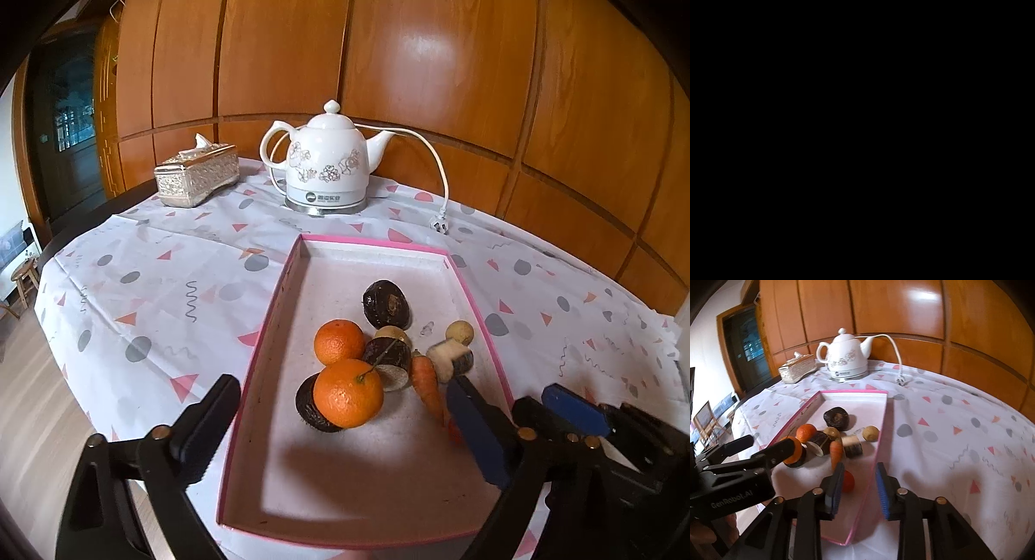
depth check: the pink-rimmed tray at <276, 311> beyond the carrot at <427, 383>? (Y/N)
Y
Depth estimate for the silver tissue box at <196, 175>, please. Reply in plain English.
It's roughly 0.422 m from the lens.
distance the pale cut chunk at <453, 360> and the silver tissue box at <196, 175>
Reply in plain English.
roughly 0.528 m
which is nearer, the point at <315, 431> or the patterned tablecloth at <151, 301>
Reply in plain English.
The point at <315, 431> is nearer.
Any idea how far the patterned tablecloth at <151, 301> is from the point at <315, 431>? Reply in plain English.
roughly 0.228 m
How far is the white electric kettle at <328, 164> from the pink-rimmed tray at <276, 311>? Reply in plain English.
Looks like 0.270 m.
Do you think the white electric kettle at <328, 164> or the pale cut chunk at <453, 360> is closer to the camera? Reply in plain English.
The pale cut chunk is nearer the lens.
